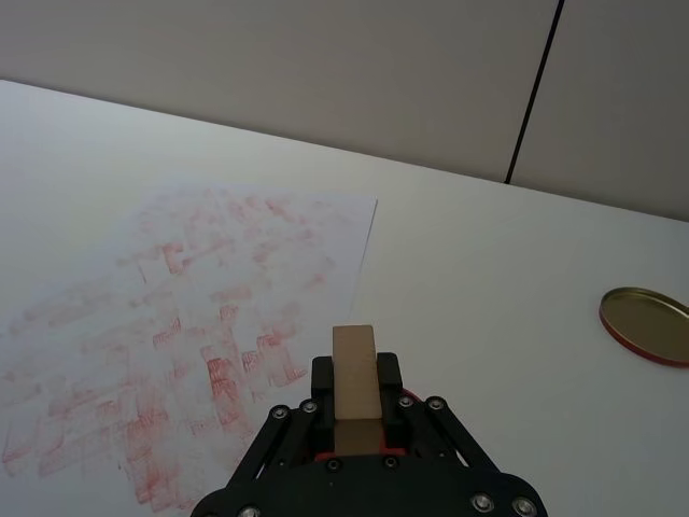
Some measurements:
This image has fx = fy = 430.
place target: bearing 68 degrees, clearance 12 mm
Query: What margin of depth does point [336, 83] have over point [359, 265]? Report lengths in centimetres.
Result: 11.7
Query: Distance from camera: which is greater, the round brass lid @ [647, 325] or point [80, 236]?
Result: point [80, 236]
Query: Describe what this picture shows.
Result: A black gripper holds a tan block over a white table, with a sheet of paper covered in red smudges to the left and a round, gold-coloured lid with a red rim to the right.
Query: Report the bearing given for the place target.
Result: 68 degrees
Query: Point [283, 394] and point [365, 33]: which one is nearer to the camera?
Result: point [283, 394]
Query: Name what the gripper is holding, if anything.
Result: A tan rectangular block
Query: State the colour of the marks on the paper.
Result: The marks on the paper are red.
